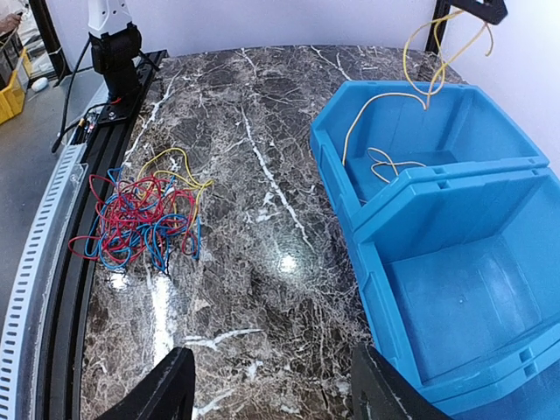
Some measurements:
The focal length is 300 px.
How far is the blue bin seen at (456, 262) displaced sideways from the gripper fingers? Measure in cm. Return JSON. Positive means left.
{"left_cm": -20.3}
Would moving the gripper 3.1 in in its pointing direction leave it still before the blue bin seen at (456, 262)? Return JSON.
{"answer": true}
